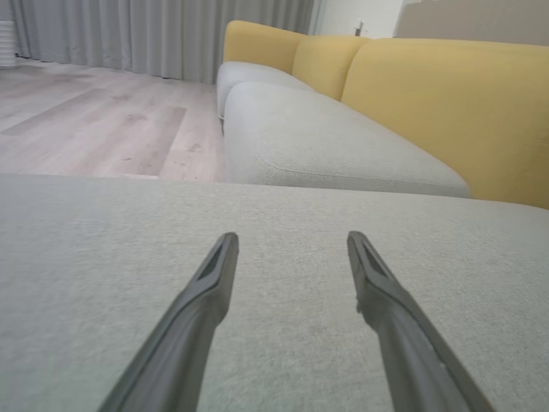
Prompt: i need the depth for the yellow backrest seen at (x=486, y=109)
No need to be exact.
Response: Depth: 69 cm.

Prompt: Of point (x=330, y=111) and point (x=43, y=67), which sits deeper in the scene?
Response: It's point (x=43, y=67).

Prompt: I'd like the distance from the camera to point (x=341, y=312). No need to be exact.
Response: Roughly 18 cm from the viewpoint.

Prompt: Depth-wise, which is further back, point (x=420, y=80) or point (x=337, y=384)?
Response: Point (x=420, y=80) is more distant.

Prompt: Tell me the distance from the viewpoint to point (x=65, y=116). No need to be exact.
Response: It's 156 cm away.

